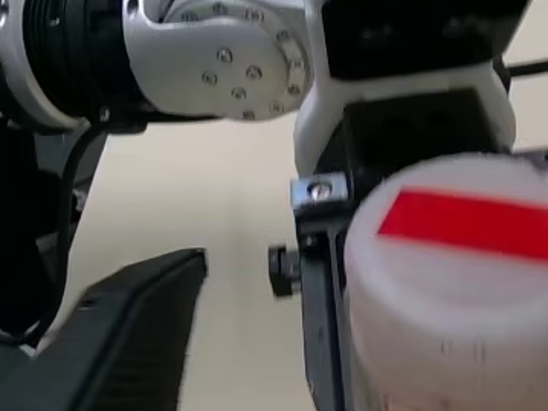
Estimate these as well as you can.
- How far would I have to move to get from the spot at pixel <330, 200> to the spot at pixel <470, 86> in a straight line?
A) 65mm B) 97mm C) 43mm
- C)
- Need depth of the white cap at <478, 265> from the camera.
A) 18mm B) 84mm C) 39mm D) 180mm
- B)
- Calculate the distance from the white cap at <478, 265> to the spot at pixel <411, 291>.
A) 23mm B) 11mm
- B)
- Distance of the spot at pixel <470, 86> from the lens?
A) 138mm B) 90mm
- A)
